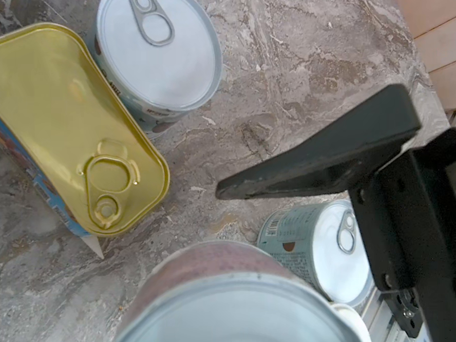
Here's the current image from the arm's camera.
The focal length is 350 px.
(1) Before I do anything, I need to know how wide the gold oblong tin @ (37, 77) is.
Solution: 5 centimeters
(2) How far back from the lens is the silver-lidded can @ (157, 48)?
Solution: 19 centimeters
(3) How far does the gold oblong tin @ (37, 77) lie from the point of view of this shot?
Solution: 17 centimeters
